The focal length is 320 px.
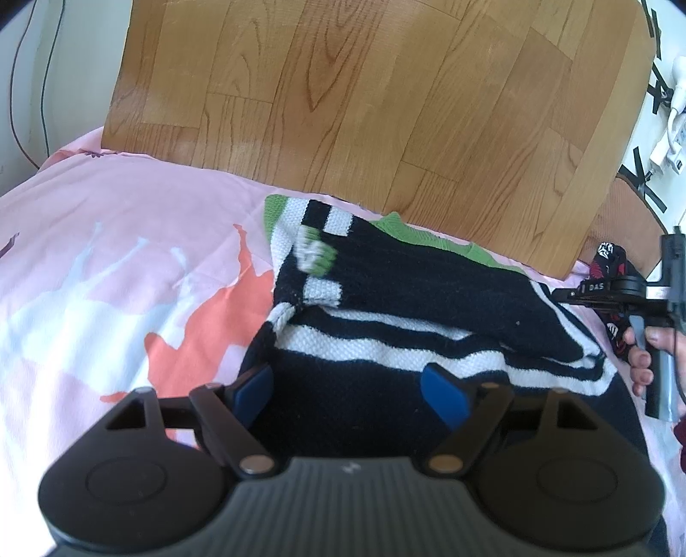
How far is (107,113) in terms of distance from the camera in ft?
0.92

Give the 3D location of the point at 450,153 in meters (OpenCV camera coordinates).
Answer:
(0.124, -0.175, 0.357)

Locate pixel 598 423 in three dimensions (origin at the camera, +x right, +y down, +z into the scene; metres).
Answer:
(0.069, 0.036, 0.064)

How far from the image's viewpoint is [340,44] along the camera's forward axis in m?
0.27

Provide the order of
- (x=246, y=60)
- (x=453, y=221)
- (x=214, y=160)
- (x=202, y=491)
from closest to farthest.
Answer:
1. (x=202, y=491)
2. (x=246, y=60)
3. (x=214, y=160)
4. (x=453, y=221)

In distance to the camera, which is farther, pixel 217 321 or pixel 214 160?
pixel 214 160

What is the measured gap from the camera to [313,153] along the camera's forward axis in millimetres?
353

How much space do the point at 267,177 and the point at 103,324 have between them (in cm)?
27.8

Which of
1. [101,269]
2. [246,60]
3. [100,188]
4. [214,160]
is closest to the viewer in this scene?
[101,269]

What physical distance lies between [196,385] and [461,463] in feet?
0.39

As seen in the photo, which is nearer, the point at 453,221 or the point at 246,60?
the point at 246,60

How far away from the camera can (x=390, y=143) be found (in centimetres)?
35.0

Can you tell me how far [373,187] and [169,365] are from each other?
320 millimetres

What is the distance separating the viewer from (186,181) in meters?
0.29

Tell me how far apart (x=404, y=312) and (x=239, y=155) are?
276mm

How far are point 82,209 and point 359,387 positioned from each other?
264 millimetres

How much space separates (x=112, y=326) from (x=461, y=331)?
22.7cm

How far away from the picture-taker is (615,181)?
0.37 meters

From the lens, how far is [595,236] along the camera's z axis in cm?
42.3

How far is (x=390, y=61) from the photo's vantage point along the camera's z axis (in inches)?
11.31

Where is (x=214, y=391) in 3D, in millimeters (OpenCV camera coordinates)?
(-43, 31, 93)

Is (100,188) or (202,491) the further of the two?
(100,188)

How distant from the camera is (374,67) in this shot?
0.29 metres
